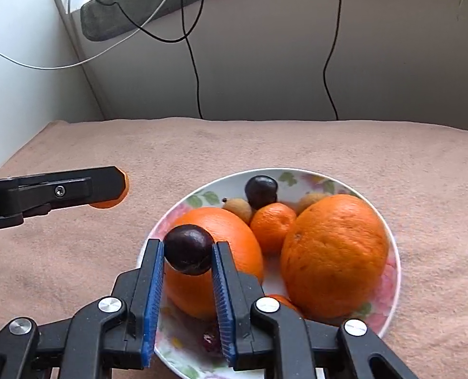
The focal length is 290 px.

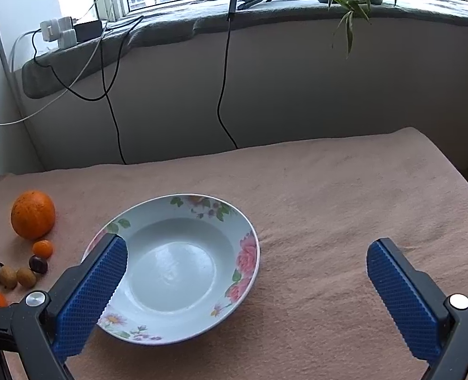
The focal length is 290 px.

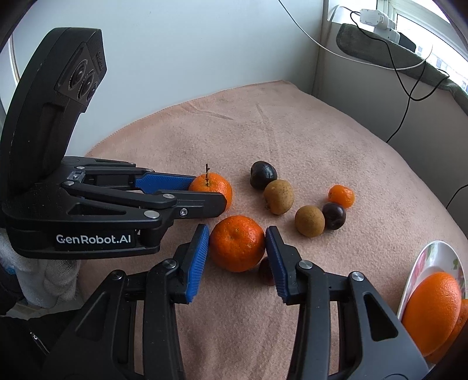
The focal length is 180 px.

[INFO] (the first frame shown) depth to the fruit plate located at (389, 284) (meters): 0.157
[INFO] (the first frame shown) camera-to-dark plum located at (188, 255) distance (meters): 0.115
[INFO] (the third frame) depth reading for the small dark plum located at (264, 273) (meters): 0.112
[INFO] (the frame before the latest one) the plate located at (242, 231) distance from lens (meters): 0.279
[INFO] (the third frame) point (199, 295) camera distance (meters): 0.111
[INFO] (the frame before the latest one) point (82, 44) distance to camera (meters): 0.466
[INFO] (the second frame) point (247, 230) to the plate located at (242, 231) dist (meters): 0.004
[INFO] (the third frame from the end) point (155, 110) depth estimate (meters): 0.562
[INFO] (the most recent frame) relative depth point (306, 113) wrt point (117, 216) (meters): 0.207
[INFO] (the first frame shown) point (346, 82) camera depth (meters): 0.421
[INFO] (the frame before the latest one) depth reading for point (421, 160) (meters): 0.350
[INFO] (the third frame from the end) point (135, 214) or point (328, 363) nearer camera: point (328, 363)
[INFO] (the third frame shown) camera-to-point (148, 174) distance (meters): 0.133
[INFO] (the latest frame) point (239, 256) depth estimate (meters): 0.108
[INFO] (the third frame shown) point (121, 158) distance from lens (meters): 0.205
